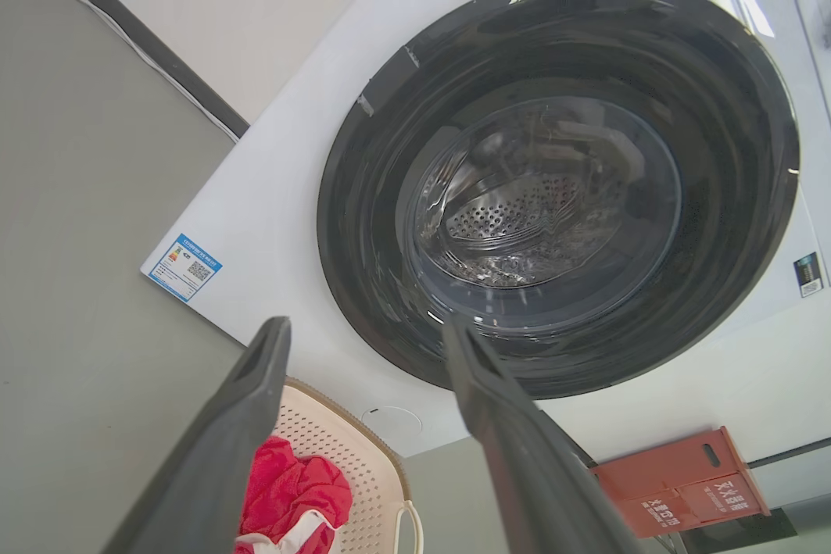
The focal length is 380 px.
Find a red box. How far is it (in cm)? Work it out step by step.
Position in the image: (679, 489)
Edge pixels: (665, 443), (692, 528)
Size in pixels = √((692 - 665)² + (528 - 443)²) = 89 px
Physical size ≈ 23.2 cm
Distance from the camera = focal length · physical size / size in pixels = 380 · 23.2 / 89 = 99.1 cm
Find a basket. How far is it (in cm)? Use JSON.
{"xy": [342, 452], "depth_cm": 56.5}
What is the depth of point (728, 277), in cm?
39.7
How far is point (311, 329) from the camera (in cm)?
56.3
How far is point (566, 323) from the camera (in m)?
0.489
